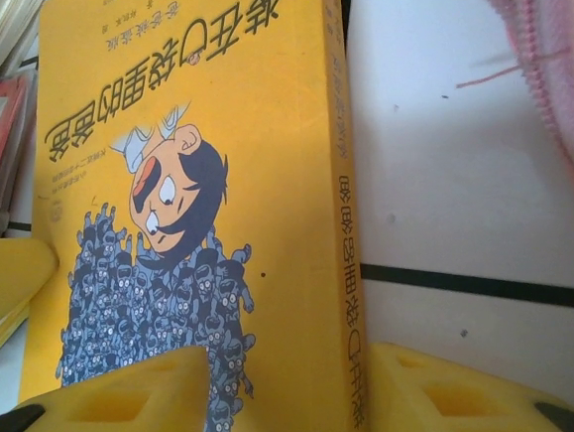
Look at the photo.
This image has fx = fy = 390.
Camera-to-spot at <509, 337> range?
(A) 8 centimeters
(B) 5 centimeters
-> (A)
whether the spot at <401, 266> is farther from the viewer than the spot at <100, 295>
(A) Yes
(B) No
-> (B)
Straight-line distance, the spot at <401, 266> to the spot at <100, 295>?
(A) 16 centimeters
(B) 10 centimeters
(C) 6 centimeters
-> (B)
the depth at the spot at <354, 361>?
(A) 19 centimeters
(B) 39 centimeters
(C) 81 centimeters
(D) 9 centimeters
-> (D)
